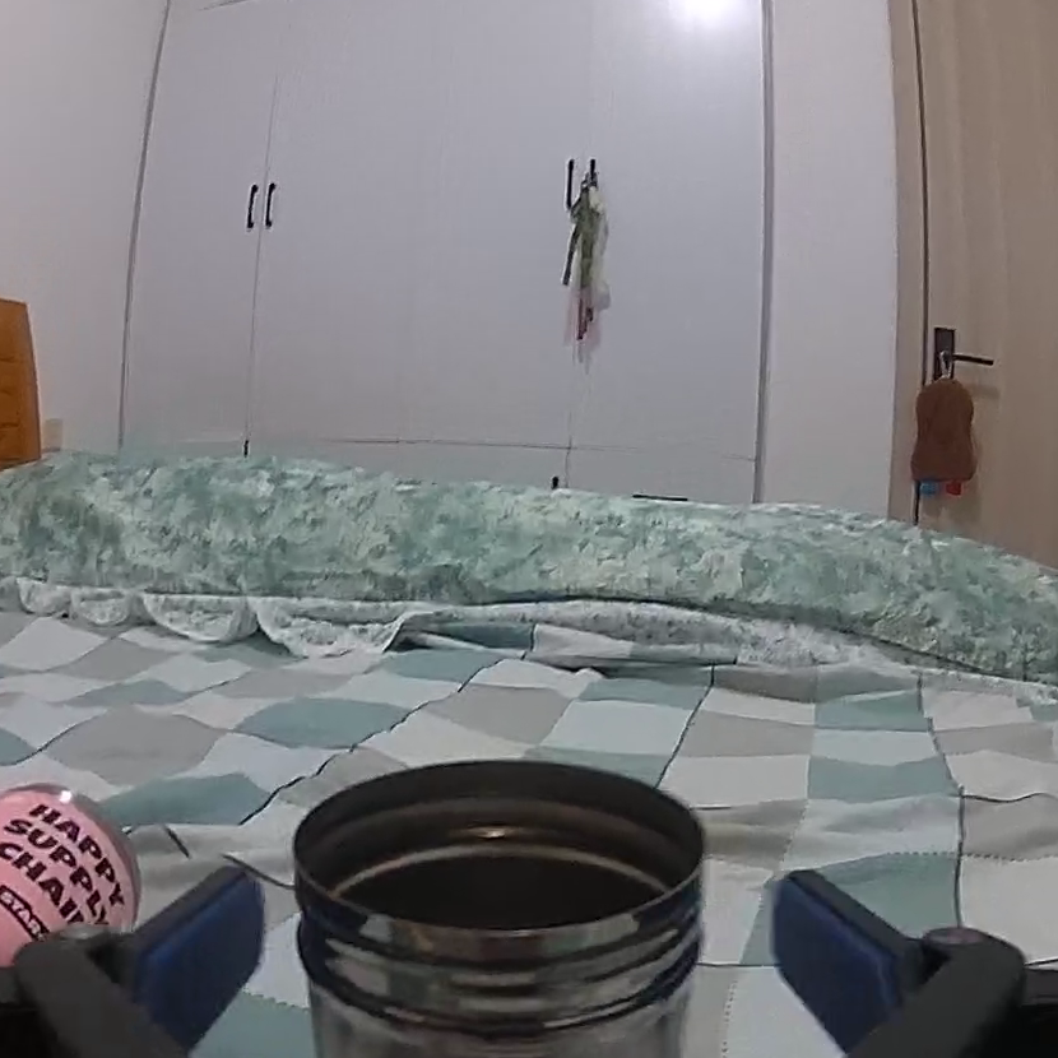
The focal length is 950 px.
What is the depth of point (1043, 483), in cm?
190.1
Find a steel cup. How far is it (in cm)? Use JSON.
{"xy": [499, 963], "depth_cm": 10.7}
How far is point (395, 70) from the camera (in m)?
2.119
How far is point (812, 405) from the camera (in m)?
2.017
